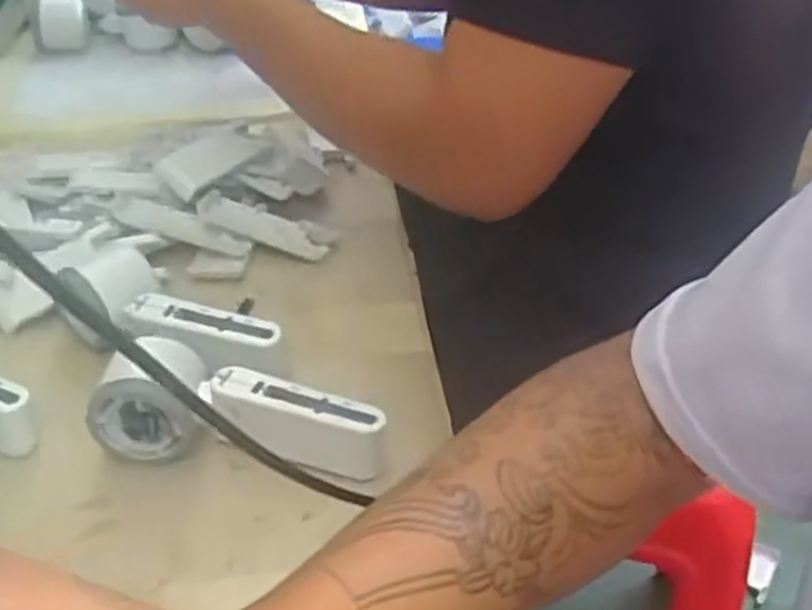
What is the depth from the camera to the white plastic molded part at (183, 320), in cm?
59.3
